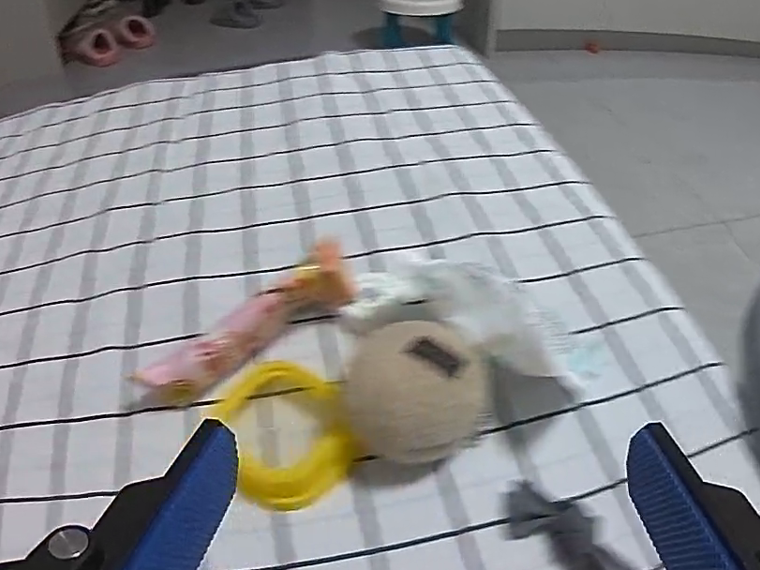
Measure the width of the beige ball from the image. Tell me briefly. For the beige ball, the width is 65 mm.
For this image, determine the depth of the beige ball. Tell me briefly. The depth of the beige ball is 239 mm.
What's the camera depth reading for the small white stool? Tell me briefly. The small white stool lies at roughly 1555 mm from the camera.
